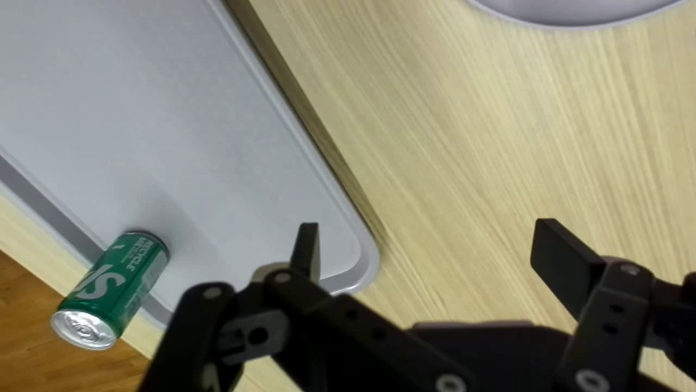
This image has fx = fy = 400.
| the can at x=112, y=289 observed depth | 35.2 centimetres |
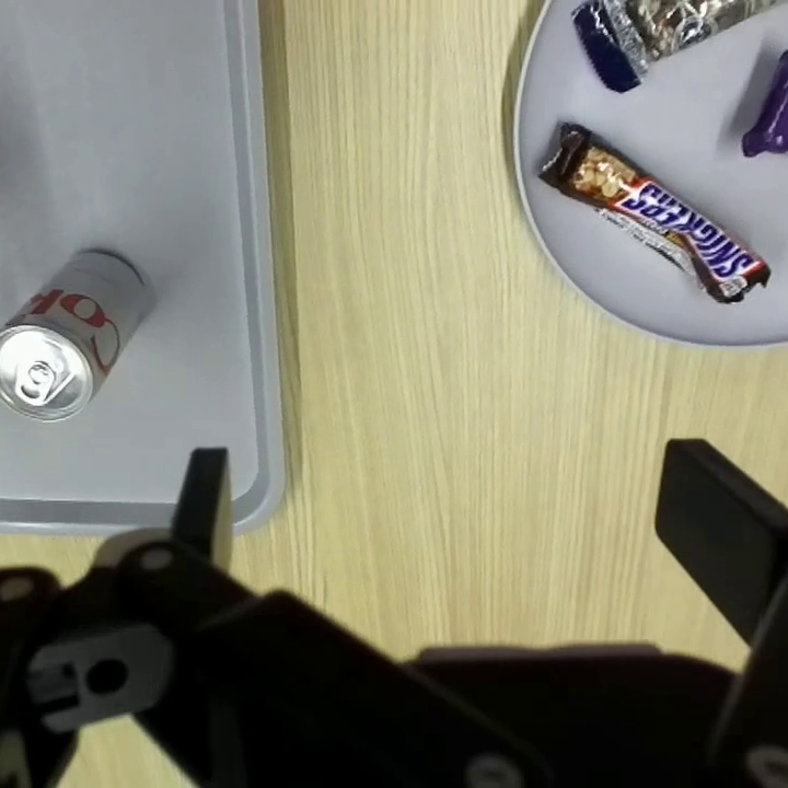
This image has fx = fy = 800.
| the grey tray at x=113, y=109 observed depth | 43.2 centimetres |
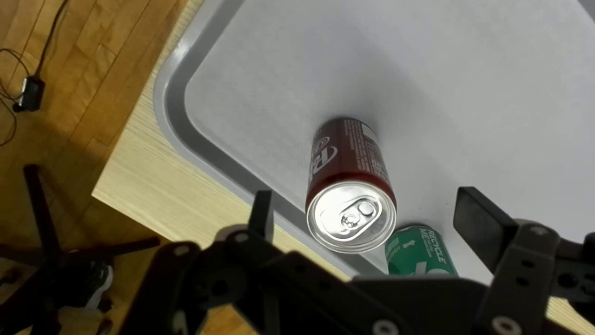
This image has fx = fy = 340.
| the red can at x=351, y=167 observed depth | 20.6 centimetres |
